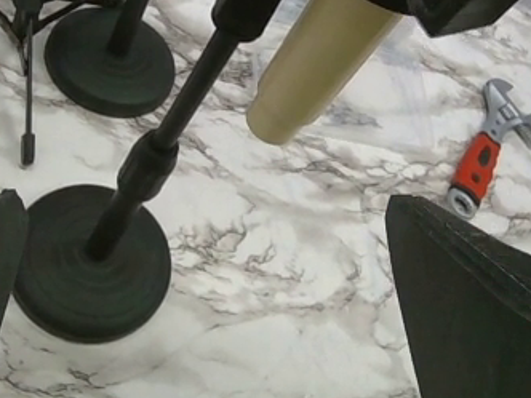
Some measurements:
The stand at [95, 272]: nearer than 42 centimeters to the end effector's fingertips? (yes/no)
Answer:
Yes.
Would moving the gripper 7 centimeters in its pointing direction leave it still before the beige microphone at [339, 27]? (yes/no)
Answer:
Yes.
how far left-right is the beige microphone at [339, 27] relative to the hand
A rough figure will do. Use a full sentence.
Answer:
The side offset from the fingertips to the beige microphone at [339, 27] works out to 4 centimeters right.
